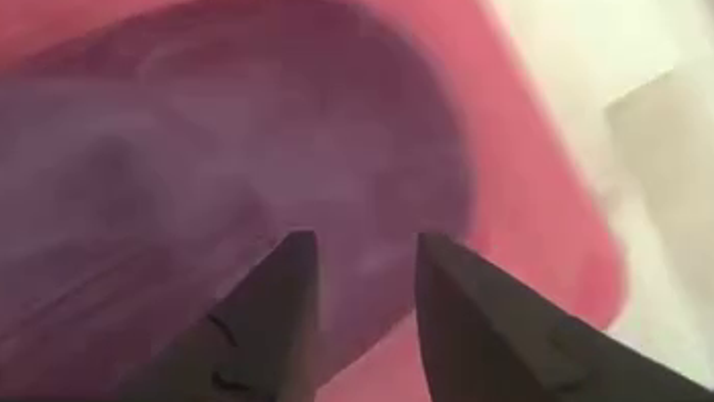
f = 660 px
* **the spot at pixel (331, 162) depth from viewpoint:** 22.1 centimeters
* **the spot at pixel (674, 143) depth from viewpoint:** 31.6 centimeters
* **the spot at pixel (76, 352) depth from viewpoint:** 20.1 centimeters
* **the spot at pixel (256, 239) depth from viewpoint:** 21.5 centimeters
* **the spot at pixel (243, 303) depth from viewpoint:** 7.7 centimeters
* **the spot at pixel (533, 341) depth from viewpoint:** 7.1 centimeters
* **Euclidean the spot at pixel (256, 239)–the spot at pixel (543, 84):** 15.3 centimeters
